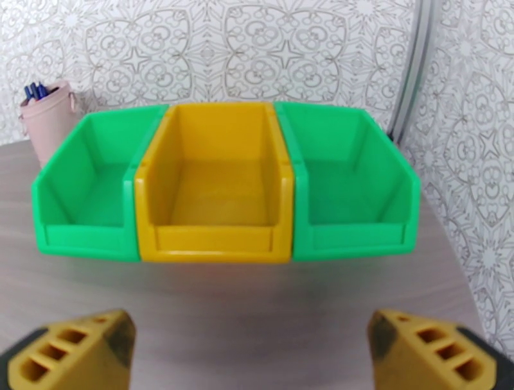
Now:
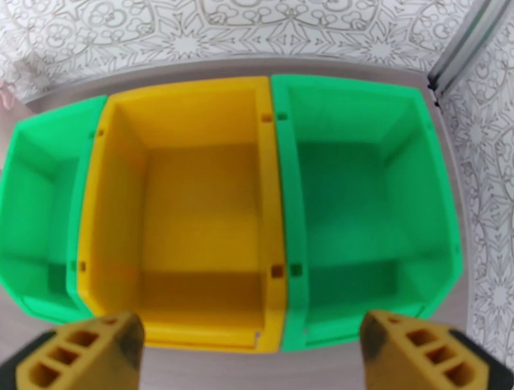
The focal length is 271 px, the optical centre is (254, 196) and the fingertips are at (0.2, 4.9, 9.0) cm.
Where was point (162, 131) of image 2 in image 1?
[199, 140]
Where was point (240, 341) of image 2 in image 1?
[257, 244]
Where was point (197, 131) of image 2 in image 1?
[223, 144]
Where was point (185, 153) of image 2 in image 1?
[210, 164]
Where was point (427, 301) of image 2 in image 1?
[405, 220]
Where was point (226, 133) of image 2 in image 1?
[243, 147]
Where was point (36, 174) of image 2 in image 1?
[89, 158]
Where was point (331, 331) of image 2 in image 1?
[332, 237]
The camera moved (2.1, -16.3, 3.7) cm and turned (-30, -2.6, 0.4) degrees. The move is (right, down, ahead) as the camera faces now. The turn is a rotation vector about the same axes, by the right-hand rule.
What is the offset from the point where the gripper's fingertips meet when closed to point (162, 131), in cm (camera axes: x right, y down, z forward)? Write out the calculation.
Match in image 1: (199, 140)
Lens distortion: small
Without the rotation = (199, 140) rotated by (30, 2.6, -0.4) degrees = (196, -43)
Disparity in y = -43 - 131 = -174 px
Pixels from centre = -43 - 196 = -239 px
Depth = (focal length · move down - pixels from centre · move ahead) / disparity = (271 · (-16.3) - (-239) · 3.7) / (-174) = (-4417.3 - (-884.3)) / (-174) = -3533 / (-174) = 20.3 cm
Right of the camera ≈ -7.4 cm
Down from the camera ≈ -5.3 cm
Offset = (right, down, depth) - fingertips = (-7.4, -5.3, 20.3) - (0.2, 4.9, 9.0) = (-7.6, -10.2, 11.3) cm
If I closed now, would that point be between the fingertips? no
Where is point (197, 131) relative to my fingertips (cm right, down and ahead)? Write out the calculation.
Match in image 1: (223, 144)
Lens distortion: small
Without the rotation = (223, 144) rotated by (30, 2.6, -0.4) degrees = (227, -37)
Disparity in y = -37 - 131 = -168 px
Pixels from centre = -37 - 196 = -233 px
Depth = (focal length · move down - pixels from centre · move ahead) / disparity = (271 · (-16.3) - (-233) · 3.7) / (-168) = (-4417.3 - (-862.1)) / (-168) = -3555.2 / (-168) = 21.2 cm
Right of the camera ≈ -4.7 cm
Down from the camera ≈ -5.3 cm
Offset = (right, down, depth) - fingertips = (-4.7, -5.3, 21.2) - (0.2, 4.9, 9.0) = (-4.9, -10.2, 12.2) cm
If I closed now, would that point be between the fingertips? no
